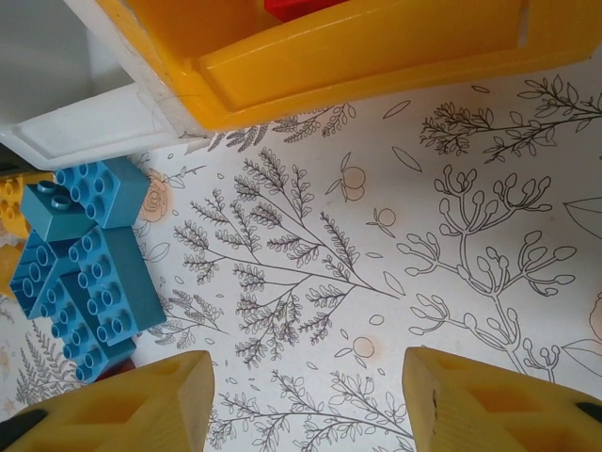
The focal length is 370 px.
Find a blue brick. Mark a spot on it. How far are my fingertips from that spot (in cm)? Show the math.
Where the fingertips would meet: at (308, 365), depth ≈ 9.3 cm
Blue brick: at (109, 187), depth ≈ 19.0 cm
Forward = object depth - fingertip depth = 19.0 - 9.3 = 9.7 cm
Right of the fingertips ≈ -10.2 cm
Down from the fingertips ≈ -5.5 cm
Distance = √(forward² + right² + down²) = √(9.7² + (-10.2)² + (-5.5)²) = 15.1 cm
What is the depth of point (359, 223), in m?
0.15
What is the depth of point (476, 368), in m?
0.08
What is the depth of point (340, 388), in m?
0.16
